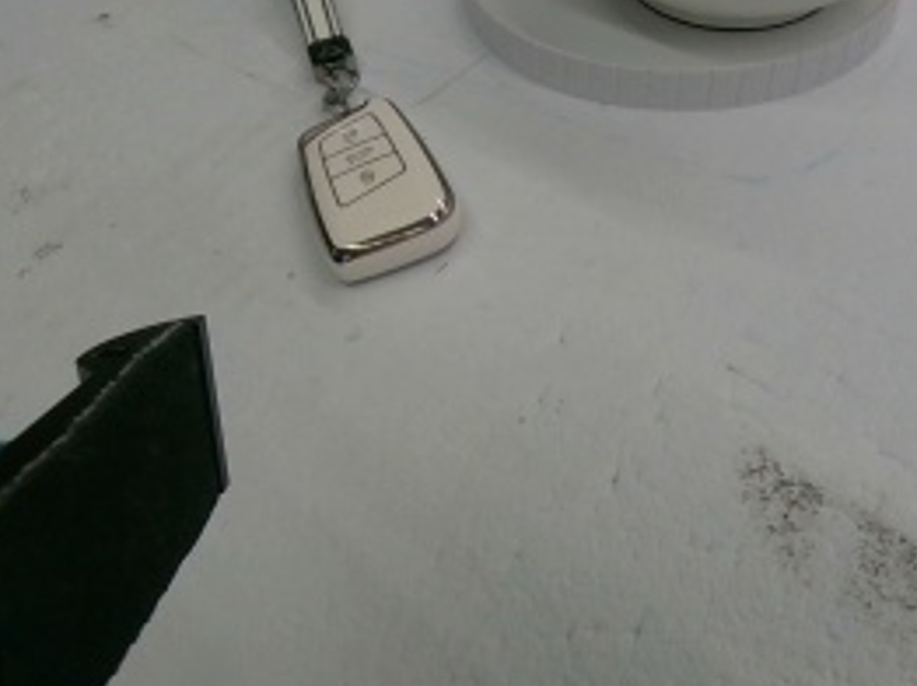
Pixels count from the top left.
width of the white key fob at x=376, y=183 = 36 mm
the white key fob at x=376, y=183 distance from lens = 220 mm
